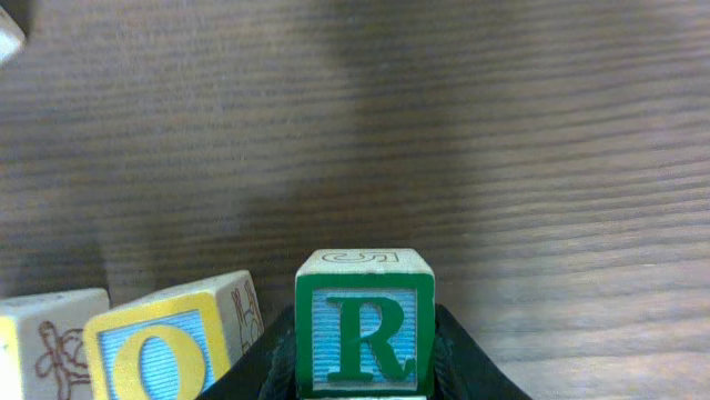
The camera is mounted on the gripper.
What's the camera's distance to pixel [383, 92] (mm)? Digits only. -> 111
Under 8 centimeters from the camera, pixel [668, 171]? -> No
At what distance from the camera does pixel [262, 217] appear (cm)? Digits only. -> 10.8
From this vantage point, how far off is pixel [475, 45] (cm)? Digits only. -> 11.3
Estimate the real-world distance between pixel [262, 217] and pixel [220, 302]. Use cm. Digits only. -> 3.3
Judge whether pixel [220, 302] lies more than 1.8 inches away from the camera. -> Yes
